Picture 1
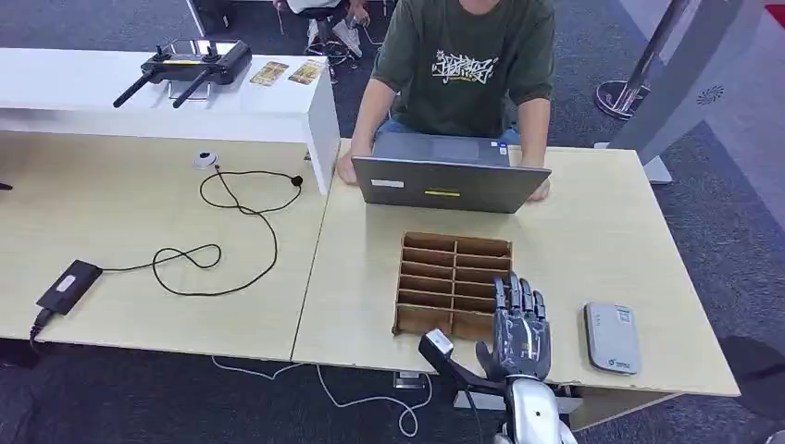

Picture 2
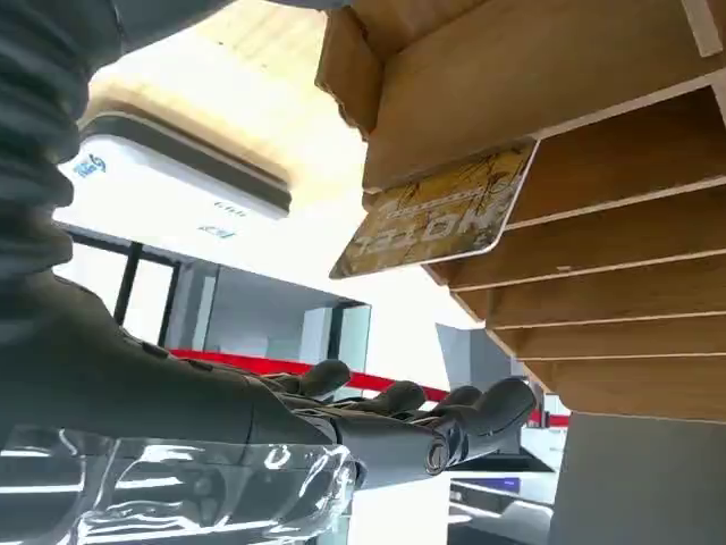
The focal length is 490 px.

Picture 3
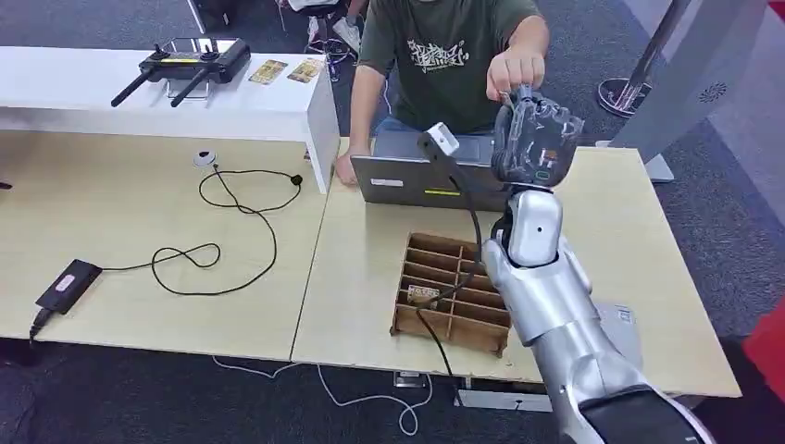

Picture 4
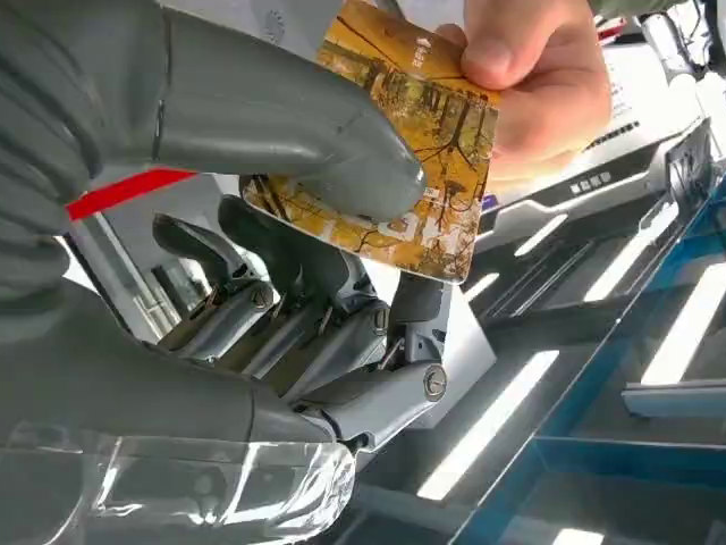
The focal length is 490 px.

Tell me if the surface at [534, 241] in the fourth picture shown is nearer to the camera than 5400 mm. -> no
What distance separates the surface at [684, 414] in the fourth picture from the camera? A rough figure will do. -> 2255 mm
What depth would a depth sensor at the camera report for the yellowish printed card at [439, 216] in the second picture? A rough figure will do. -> 122 mm
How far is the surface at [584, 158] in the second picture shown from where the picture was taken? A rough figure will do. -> 133 mm
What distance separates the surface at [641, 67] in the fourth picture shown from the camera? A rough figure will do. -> 6191 mm
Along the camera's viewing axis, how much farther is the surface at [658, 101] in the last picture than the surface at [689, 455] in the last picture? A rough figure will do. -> 4363 mm
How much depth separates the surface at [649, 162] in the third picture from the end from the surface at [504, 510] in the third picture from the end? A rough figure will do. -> 7231 mm
